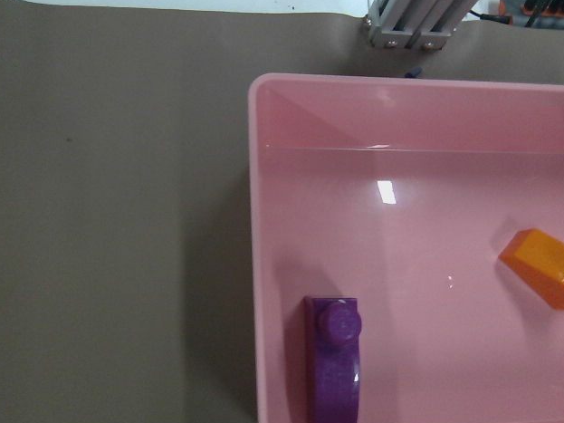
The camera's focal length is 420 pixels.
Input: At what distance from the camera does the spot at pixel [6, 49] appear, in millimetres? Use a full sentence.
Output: Relative to the camera, the spot at pixel [6, 49] sits at a depth of 335 mm.
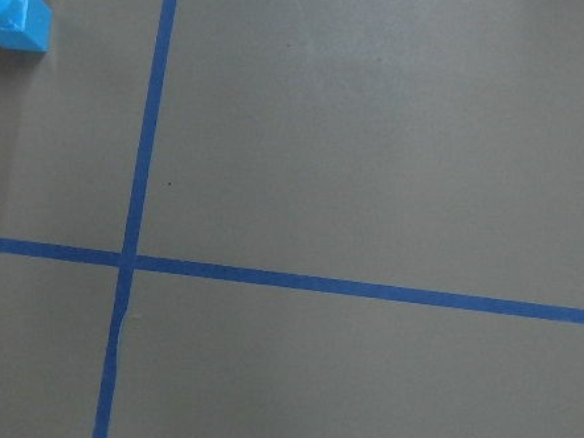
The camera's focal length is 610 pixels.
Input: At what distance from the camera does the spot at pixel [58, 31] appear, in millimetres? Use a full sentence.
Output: Relative to the camera, the spot at pixel [58, 31] sits at a depth of 443 mm.
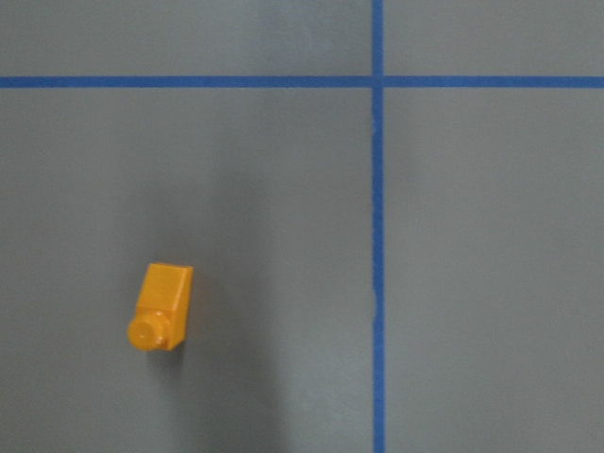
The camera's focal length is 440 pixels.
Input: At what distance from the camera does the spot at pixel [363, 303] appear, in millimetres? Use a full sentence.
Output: Relative to the camera, the spot at pixel [363, 303] sits at a depth of 373 mm.
